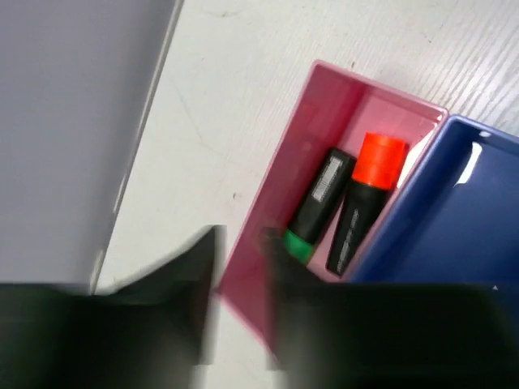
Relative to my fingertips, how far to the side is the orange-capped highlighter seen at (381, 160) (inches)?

Right 3.4 inches

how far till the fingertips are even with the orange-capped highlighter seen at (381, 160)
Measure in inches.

2.6 inches

